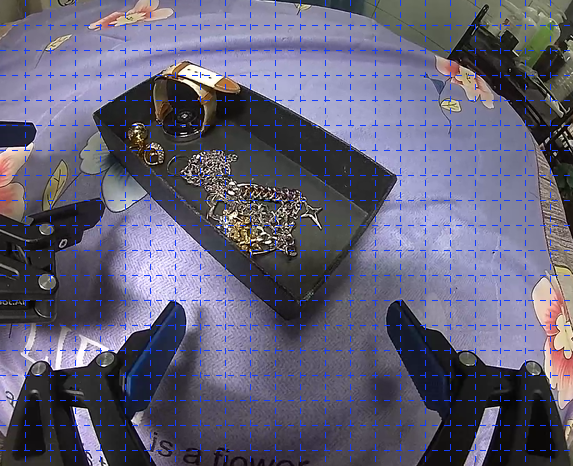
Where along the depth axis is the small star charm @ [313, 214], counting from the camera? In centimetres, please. 17.3cm
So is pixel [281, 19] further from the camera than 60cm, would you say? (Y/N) N
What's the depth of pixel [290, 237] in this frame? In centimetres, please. 16.1cm
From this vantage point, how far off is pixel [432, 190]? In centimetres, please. 19.4cm
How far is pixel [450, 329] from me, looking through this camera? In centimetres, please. 14.2cm
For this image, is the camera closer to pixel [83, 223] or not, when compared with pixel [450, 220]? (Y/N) Y
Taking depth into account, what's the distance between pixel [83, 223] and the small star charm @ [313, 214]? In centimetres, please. 13.7cm
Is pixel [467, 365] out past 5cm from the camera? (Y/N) Y
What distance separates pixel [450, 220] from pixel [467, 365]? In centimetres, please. 14.8cm
